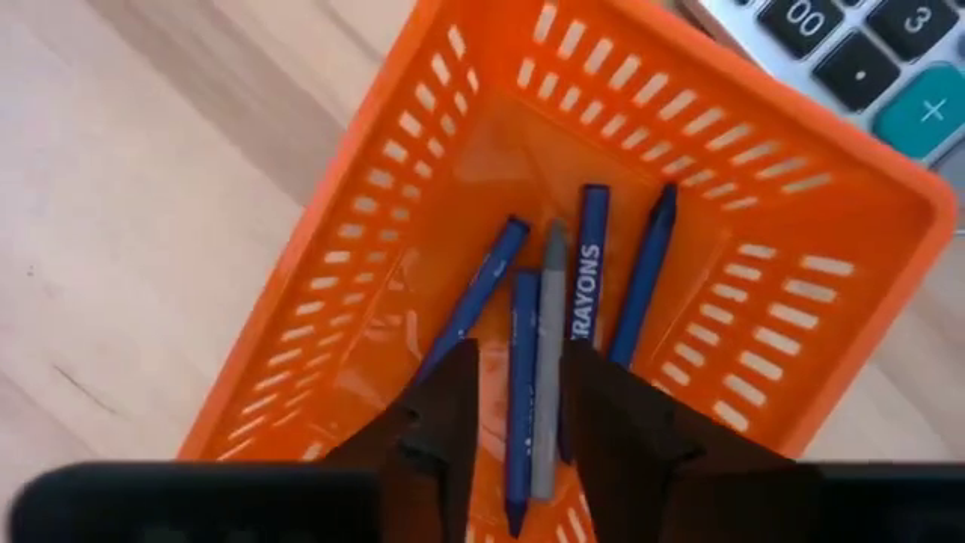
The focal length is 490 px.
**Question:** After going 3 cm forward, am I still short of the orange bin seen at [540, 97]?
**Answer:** yes

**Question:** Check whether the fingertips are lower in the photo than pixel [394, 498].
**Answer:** no

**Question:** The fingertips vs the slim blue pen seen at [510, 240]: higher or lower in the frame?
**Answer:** lower

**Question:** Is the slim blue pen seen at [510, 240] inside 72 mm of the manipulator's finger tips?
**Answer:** yes

